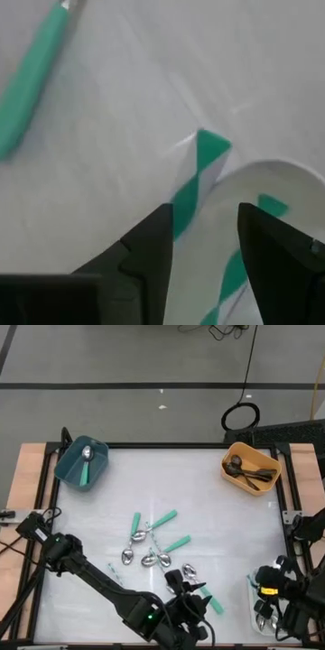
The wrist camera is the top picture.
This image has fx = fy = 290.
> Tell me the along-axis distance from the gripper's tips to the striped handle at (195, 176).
7.2 cm
